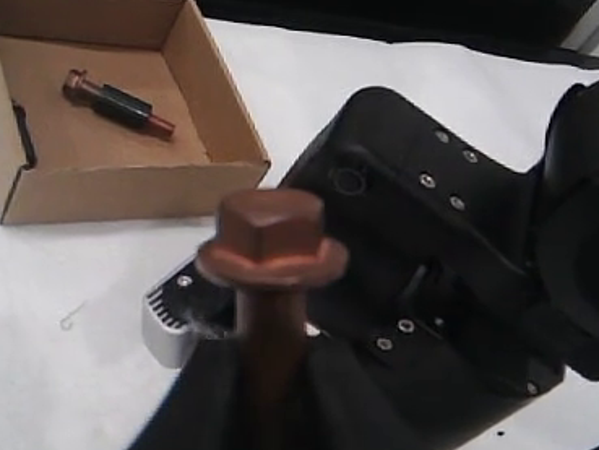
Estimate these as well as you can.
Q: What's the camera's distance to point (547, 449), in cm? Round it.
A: 50 cm or so.
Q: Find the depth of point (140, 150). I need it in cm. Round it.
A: Around 49 cm.
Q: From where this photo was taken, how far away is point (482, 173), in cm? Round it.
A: Point (482, 173) sits about 25 cm away.
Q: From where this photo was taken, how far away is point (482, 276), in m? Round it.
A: Around 0.23 m.
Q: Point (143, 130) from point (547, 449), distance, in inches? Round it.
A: I get 12 in.
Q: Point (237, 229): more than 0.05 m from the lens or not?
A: Yes
